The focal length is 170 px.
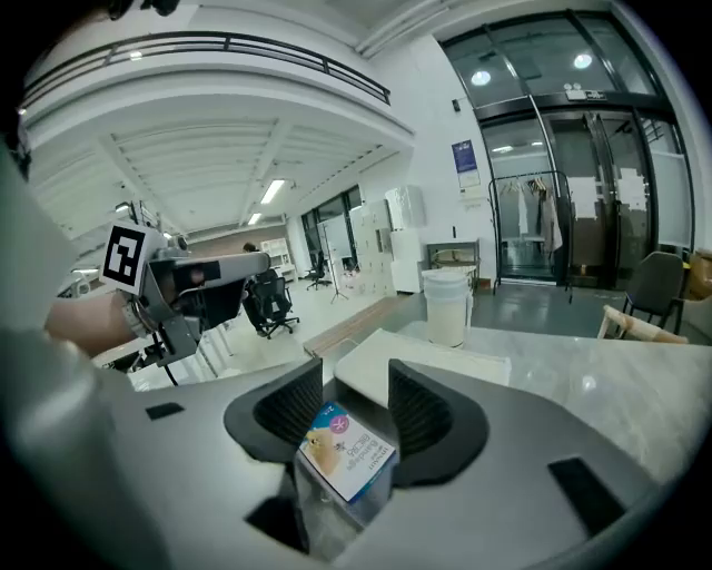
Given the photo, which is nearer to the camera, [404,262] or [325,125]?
[325,125]

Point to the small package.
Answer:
(345,451)

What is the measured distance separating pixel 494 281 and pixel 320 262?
4232 millimetres

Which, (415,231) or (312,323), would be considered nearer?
(415,231)

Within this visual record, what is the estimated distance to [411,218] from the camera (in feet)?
7.71

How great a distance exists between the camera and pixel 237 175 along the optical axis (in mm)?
2273

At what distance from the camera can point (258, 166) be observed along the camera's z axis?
7.093ft

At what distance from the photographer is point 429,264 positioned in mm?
2411

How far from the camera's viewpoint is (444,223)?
2.31 meters

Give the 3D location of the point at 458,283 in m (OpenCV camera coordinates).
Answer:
(0.186, 0.006, 0.280)

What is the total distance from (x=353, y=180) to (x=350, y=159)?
0.47 metres

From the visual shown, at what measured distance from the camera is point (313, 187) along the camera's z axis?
13.229 ft

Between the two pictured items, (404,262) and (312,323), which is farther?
(312,323)

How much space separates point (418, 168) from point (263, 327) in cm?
390.9

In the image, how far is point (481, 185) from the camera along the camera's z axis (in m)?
1.76

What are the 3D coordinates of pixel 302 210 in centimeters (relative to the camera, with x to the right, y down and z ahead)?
(-178.2, -223.6, 508.4)

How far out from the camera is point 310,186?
3.92 m

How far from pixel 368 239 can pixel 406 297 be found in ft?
4.00
